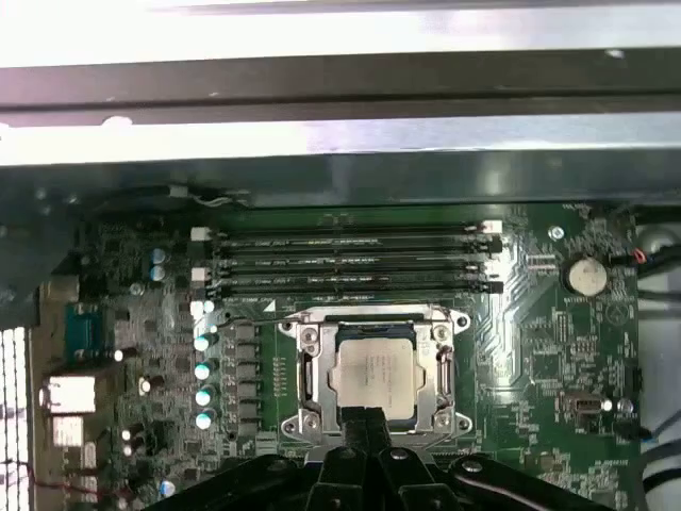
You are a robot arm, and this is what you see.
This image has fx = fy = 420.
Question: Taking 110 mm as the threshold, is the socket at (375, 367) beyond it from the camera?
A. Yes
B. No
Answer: A

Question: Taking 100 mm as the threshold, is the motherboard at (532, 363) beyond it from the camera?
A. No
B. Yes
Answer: B

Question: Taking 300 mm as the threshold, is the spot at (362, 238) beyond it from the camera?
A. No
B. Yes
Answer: A

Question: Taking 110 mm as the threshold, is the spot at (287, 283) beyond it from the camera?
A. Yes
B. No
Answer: A

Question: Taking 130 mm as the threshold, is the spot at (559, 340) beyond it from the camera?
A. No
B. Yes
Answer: B

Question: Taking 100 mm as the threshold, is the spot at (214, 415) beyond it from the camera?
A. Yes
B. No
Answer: A

